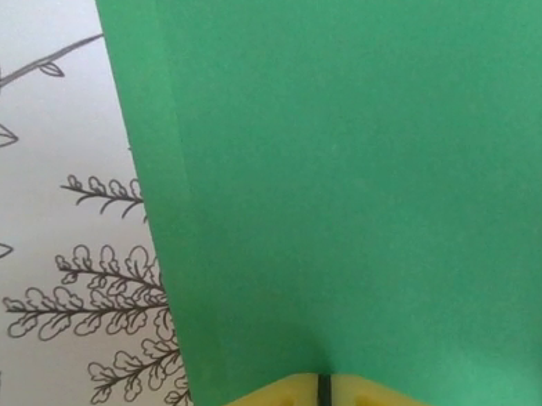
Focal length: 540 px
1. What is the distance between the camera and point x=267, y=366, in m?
0.090 m
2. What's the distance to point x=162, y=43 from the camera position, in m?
0.077 m
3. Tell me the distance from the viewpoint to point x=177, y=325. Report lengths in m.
0.089 m
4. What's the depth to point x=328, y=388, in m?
0.083 m
